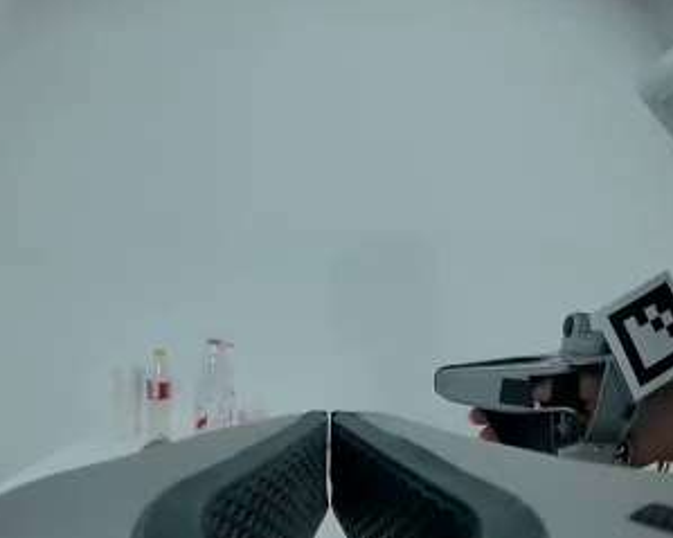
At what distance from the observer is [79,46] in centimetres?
93.3

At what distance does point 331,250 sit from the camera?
3.015 feet

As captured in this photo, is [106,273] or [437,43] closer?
[106,273]

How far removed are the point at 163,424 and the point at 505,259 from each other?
1078 mm

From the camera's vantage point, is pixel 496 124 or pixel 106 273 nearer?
pixel 106 273

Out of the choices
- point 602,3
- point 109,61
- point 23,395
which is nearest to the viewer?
point 23,395

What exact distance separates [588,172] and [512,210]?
1.250 feet

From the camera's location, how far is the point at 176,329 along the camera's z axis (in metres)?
0.868

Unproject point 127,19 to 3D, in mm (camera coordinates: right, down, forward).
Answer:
(-785, -931, 955)

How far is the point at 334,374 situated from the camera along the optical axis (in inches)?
34.97

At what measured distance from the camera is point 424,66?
100.0 centimetres

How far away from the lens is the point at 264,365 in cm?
87.7

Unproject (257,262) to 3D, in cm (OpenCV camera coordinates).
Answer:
(-21.3, -1.7, 90.2)

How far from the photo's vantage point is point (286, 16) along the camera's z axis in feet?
3.238

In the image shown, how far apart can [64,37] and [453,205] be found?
158.5 centimetres

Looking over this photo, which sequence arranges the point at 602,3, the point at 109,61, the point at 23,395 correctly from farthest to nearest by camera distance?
the point at 602,3 → the point at 109,61 → the point at 23,395

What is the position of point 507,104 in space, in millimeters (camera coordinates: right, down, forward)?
(585, -551, 1010)

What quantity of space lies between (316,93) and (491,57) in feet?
2.167

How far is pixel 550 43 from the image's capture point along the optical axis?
1.061m

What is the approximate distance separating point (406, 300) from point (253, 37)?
3.222 feet

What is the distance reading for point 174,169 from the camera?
91.1 centimetres

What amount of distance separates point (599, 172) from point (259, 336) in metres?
1.264
